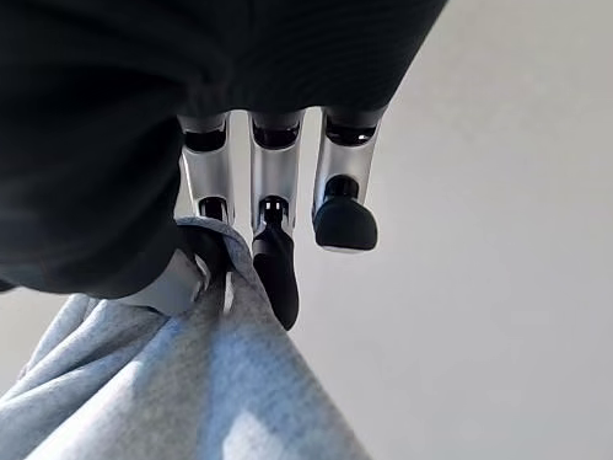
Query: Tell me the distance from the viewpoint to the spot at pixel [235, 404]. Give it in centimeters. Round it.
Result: 9 cm
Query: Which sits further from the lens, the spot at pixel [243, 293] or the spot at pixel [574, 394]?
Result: The spot at pixel [574, 394]
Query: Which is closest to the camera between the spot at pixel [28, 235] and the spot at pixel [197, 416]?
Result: The spot at pixel [28, 235]
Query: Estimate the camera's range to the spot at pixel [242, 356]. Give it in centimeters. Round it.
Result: 9 cm
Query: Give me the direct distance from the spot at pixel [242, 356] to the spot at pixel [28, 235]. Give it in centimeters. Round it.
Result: 5 cm
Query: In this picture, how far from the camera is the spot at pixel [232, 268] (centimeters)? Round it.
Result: 12 cm
